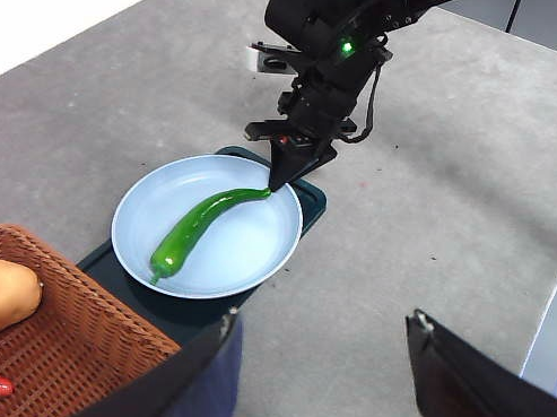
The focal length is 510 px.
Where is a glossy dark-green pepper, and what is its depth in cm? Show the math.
Pixel: (174, 249)
Edges: (152, 267), (246, 188)
Apparent size = √((246 - 152)² + (267 - 188)²) = 123 px
Real size ≈ 14.0 cm
Distance = focal length × real size / apparent size = 510 × 14.0 / 123 = 58.0 cm
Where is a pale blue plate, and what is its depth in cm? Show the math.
Pixel: (252, 240)
Edges: (112, 226), (301, 226)
Apparent size = 301 - 112 = 189 px
Real size ≈ 20.1 cm
Distance = focal length × real size / apparent size = 510 × 20.1 / 189 = 54.2 cm
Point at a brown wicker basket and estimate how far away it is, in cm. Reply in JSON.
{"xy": [84, 345], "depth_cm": 47.1}
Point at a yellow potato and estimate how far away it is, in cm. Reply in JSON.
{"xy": [0, 290], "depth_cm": 44.5}
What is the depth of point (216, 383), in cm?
10.6
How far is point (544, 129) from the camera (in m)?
0.741
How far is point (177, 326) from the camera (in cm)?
50.2
